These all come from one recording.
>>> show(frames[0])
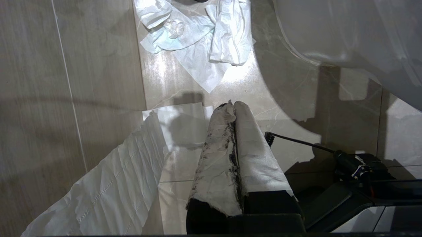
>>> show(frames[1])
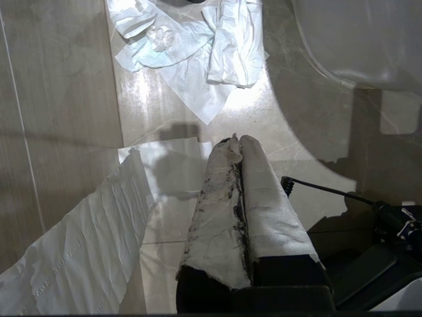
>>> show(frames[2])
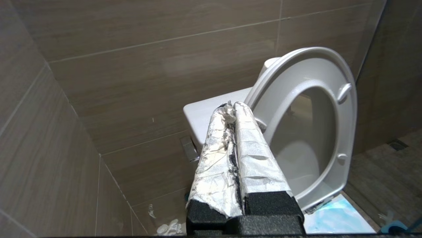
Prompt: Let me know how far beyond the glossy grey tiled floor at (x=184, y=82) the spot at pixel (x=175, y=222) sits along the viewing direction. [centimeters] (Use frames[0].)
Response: 8.4cm.

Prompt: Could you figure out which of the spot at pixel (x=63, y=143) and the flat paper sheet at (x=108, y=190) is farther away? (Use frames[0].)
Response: The spot at pixel (x=63, y=143).

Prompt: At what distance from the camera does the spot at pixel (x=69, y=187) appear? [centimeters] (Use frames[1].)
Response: 36.3cm.

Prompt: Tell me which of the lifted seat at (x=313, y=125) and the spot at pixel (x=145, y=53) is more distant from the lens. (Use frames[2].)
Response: The spot at pixel (x=145, y=53).

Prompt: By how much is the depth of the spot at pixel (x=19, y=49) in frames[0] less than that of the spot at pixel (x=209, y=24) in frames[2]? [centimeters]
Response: 39.6cm.

